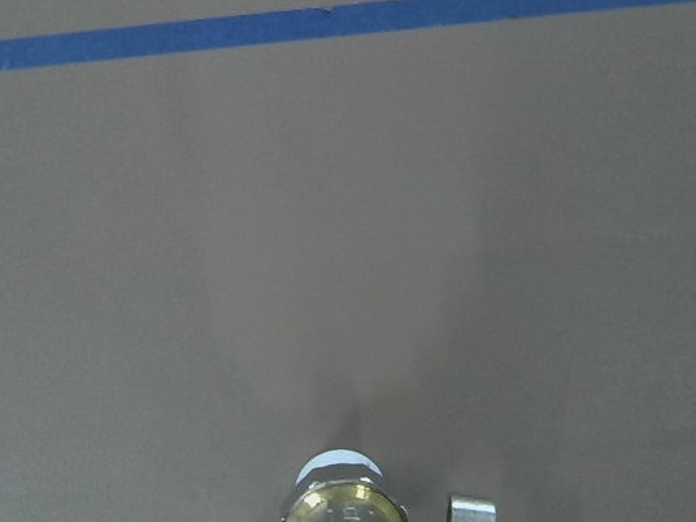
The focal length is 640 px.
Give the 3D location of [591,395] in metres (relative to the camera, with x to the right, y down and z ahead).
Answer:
(0.089, 0.049, 0.237)

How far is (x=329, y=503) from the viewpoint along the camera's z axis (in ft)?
0.601

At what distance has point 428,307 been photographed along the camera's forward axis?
0.757 ft

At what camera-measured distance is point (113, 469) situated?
0.757 ft

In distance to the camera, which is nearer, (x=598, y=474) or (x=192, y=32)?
(x=192, y=32)

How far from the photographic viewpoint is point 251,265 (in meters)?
0.226

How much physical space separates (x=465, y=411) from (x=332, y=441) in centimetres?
5.0

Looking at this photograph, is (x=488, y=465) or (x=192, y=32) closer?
(x=192, y=32)

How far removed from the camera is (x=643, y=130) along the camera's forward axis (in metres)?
0.228

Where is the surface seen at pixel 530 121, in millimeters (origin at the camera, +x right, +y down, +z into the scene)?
(63, -48, 226)

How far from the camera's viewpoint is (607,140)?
0.228 metres

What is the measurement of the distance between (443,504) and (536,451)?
0.131ft

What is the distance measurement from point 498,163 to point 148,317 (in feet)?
0.445

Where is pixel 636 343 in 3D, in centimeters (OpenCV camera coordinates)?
(10.4, 3.0, 23.6)

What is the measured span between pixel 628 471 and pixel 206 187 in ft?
0.615

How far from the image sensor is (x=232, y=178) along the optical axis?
0.729ft

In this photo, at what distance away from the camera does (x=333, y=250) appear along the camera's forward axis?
22.7cm

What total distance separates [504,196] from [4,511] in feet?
0.715

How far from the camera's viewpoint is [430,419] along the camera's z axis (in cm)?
23.5

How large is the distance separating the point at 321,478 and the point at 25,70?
17.0 centimetres
